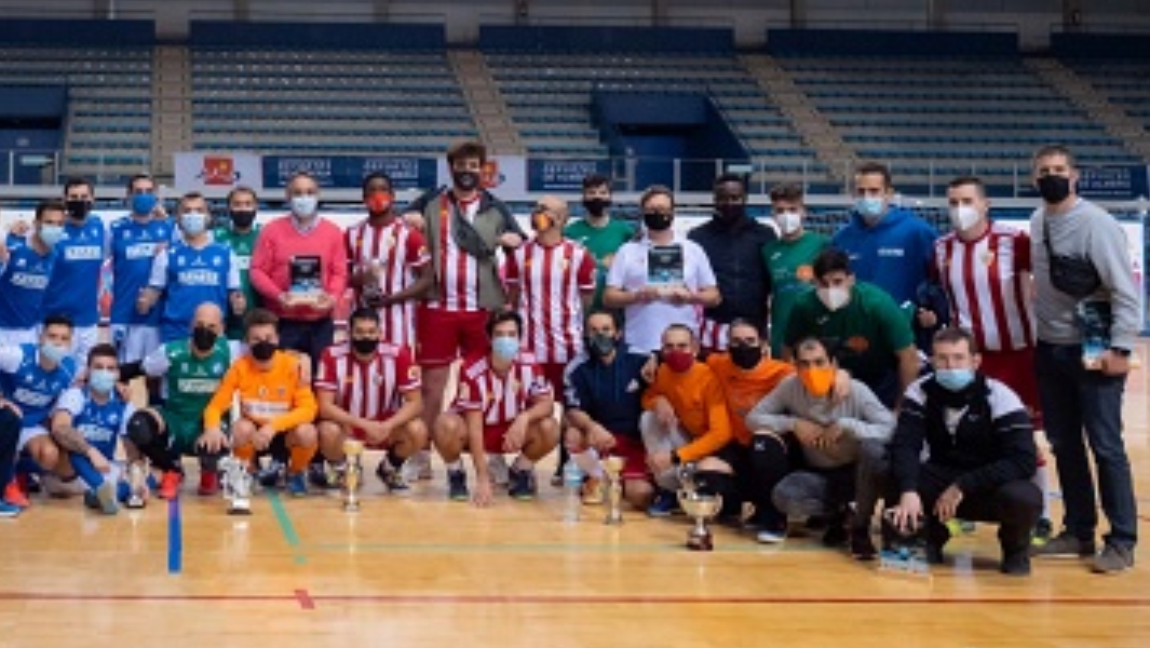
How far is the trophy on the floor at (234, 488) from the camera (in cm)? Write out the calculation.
Endpoints: (233, 453), (239, 515)
Real size ≈ 33.0 cm
Size in the image = √((239 - 233)² + (515 - 453)²) = 62 px
Focal length ≈ 1430 px
Distance from the camera = focal length × real size / size in the image = 1430 × 33.0 / 62 = 761.1 cm
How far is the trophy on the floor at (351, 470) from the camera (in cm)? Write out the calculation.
Endpoints: (353, 438), (352, 511)
Real size ≈ 40.0 cm
Size in the image = √((353 - 352)² + (511 - 438)²) = 73 px
Distance from the camera = focal length × real size / size in the image = 1430 × 40.0 / 73 = 783.6 cm
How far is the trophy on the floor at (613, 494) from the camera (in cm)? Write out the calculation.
Endpoints: (612, 455), (612, 524)
Real size ≈ 36.7 cm
Size in the image = 524 - 455 = 69 px
Distance from the camera = focal length × real size / size in the image = 1430 × 36.7 / 69 = 760.6 cm
